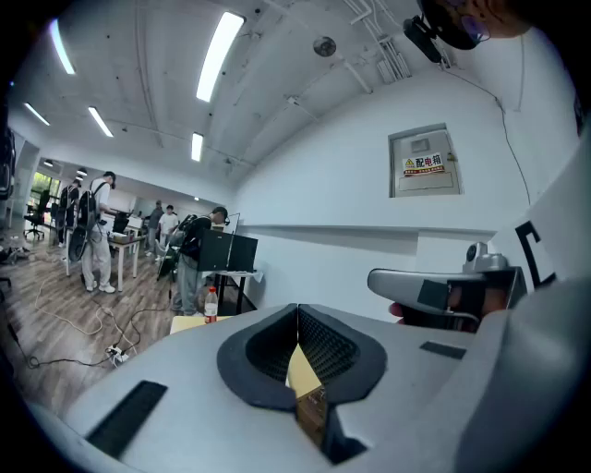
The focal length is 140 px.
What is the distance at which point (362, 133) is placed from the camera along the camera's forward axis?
1055mm

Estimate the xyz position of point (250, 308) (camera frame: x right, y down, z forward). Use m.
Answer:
(-0.773, 1.226, 2.136)

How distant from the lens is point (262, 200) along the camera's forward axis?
2351mm

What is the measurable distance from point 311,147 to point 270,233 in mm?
1399

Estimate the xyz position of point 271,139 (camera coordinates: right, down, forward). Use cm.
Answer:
(-47.5, -180.2, 227.0)

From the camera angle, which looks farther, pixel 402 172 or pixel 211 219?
pixel 211 219

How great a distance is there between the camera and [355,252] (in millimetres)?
1083

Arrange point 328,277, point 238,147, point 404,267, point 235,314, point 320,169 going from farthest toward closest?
1. point 238,147
2. point 235,314
3. point 320,169
4. point 328,277
5. point 404,267

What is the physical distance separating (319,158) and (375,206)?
0.928 metres

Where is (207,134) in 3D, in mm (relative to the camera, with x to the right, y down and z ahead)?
(-2026, -2305, 2430)

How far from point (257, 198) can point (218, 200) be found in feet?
7.573

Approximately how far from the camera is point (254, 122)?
2076 millimetres

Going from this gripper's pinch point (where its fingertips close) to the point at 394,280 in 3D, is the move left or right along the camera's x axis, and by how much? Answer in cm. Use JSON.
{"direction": "right", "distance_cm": 7.9}

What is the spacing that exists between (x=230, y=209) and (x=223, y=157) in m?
1.621

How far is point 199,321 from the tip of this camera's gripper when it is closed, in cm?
82.7

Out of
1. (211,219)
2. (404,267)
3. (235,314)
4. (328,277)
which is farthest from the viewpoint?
(235,314)

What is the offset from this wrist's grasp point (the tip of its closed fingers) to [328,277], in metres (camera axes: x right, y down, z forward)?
(0.284, 0.334, 1.125)

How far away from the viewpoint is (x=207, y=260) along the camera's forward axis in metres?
1.330

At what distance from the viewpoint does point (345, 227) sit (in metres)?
1.134

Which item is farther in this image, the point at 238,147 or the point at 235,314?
the point at 238,147

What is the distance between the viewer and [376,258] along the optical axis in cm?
94.8

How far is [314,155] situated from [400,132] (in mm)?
968

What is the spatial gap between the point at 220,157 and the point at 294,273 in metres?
3.540

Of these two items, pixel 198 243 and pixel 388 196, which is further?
pixel 198 243

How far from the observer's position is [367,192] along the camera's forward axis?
37.48 inches

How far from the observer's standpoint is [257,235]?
256.8cm

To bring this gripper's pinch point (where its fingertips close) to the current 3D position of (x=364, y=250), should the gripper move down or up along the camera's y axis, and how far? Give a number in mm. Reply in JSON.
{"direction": "down", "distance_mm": 67}
